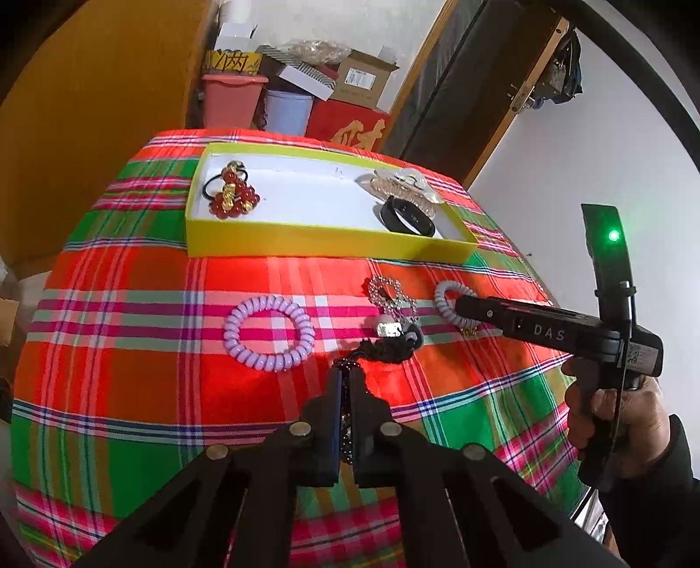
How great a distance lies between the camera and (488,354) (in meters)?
0.213

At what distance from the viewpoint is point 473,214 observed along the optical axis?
1.364ft

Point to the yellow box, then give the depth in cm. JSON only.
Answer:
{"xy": [324, 240], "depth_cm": 19.8}

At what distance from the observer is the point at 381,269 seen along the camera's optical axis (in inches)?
9.08

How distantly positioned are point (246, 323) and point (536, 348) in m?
0.293

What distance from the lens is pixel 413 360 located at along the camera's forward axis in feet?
0.596

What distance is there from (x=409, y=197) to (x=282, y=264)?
7.18 inches

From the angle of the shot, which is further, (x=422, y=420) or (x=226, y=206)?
(x=226, y=206)

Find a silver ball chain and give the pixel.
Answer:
(390, 295)

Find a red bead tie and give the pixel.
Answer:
(231, 197)

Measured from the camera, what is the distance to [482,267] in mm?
303

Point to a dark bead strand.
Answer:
(348,420)

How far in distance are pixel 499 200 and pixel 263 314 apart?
83.07 inches

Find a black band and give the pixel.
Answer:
(407, 214)

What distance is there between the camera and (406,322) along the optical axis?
190 millimetres

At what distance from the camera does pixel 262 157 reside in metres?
0.259

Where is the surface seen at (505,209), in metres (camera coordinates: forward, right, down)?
(1.666, 1.184, -0.718)

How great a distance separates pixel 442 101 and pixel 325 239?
6.452 ft

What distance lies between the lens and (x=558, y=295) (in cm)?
139.4

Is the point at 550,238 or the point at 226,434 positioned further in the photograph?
the point at 550,238

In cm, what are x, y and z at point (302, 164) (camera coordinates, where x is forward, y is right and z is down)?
(28.4, -5.3, -16.5)

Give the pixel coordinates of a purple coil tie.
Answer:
[270, 331]

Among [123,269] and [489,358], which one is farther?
[489,358]
